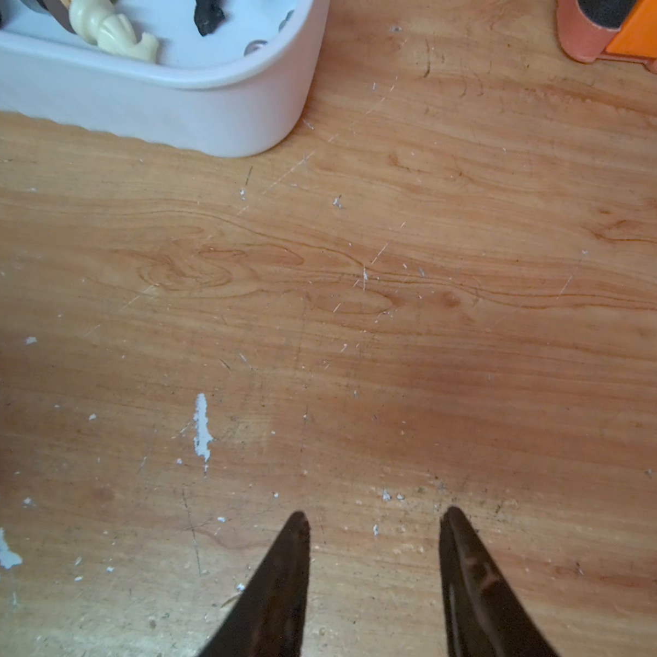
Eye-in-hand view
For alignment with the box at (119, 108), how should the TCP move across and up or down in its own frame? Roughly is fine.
It's 12 centimeters left and 9 centimeters up in the gripper's frame.

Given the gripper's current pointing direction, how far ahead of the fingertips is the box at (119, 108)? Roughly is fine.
Approx. 13 centimeters.

